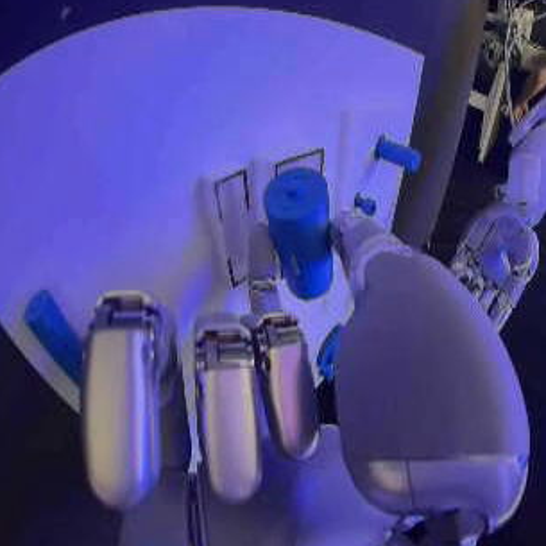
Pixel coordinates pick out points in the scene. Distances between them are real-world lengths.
Q: How much distance lies between pixel (x=226, y=144) and pixel (x=452, y=54), point to point? Round it. Spell it out.
A: Forty centimetres.
Q: Along the viewing direction, how far away is pixel (x=217, y=153)? Round it. Spell it out.
A: Twelve centimetres.
Q: Estimate, in the real 3D scene, the distance from pixel (x=444, y=76) to pixel (x=228, y=228). Round it. Spell it out.
A: Thirty-nine centimetres.
